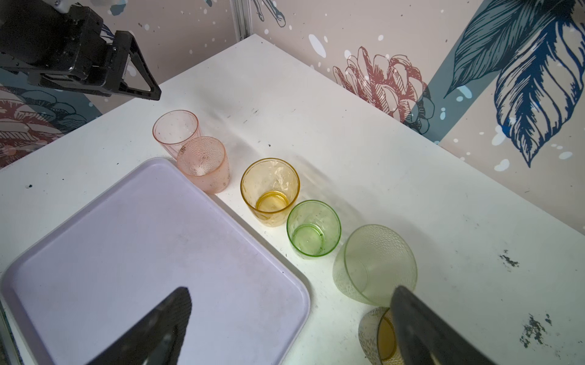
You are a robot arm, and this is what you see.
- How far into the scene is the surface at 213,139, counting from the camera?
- 33.7 centimetres
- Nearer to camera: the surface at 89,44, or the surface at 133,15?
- The surface at 89,44
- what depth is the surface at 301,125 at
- 46.4 centimetres
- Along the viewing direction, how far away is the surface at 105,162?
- 39.8 centimetres
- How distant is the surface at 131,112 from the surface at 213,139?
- 27.5 centimetres
